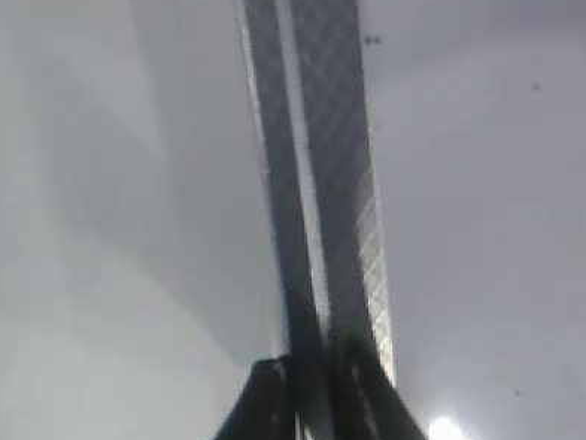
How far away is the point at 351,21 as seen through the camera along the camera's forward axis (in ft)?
0.322

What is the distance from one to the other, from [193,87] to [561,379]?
75 mm

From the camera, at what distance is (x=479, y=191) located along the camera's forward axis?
0.109m

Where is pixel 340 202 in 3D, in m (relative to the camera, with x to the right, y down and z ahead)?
(0.007, -0.003, 0.106)

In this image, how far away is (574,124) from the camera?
0.106 metres

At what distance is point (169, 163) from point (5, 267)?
30 millimetres

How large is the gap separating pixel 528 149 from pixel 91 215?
0.065m

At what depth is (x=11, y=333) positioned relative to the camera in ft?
0.379

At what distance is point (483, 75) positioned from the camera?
0.340 feet

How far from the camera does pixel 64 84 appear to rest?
0.335 ft

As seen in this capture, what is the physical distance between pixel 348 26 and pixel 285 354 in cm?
5.3

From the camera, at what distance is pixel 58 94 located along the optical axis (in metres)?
0.103

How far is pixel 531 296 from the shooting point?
11.4 centimetres

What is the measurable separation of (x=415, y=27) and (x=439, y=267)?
1.42 inches

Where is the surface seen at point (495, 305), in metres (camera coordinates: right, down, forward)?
(0.032, 0.013, 0.115)

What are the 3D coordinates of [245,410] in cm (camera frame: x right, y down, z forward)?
(-0.6, 2.6, 9.8)

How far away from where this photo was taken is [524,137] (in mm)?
106

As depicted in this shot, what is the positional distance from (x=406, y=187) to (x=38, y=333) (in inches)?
2.42
